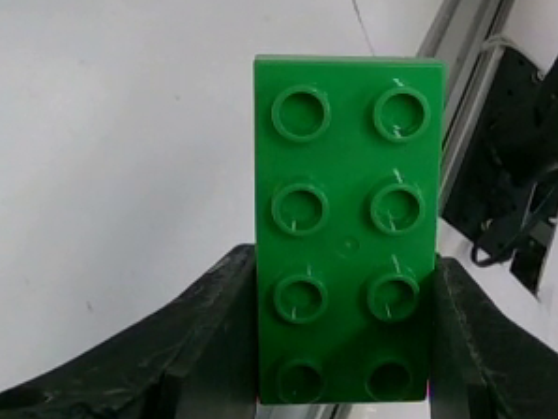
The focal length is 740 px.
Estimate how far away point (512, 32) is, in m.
0.688
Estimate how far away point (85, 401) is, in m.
0.072
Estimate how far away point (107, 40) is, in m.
0.465
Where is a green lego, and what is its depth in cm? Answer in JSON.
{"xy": [347, 128], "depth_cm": 12.4}
